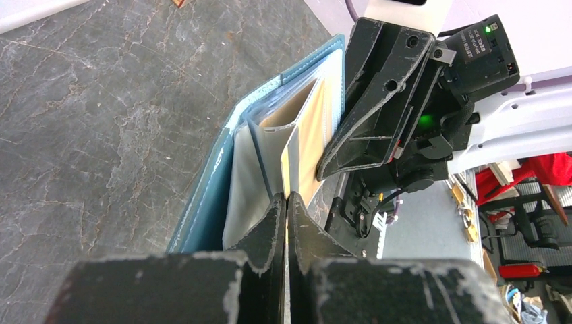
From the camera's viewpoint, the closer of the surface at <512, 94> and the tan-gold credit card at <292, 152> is the tan-gold credit card at <292, 152>.
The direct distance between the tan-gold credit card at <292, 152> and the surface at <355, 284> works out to 10 cm.
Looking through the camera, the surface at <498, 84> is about 27 cm away.
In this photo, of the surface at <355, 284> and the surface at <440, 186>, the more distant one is the surface at <440, 186>.
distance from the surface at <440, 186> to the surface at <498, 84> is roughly 55 cm
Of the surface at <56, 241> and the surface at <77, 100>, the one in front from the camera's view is the surface at <56, 241>.
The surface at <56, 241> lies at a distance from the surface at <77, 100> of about 12 cm.
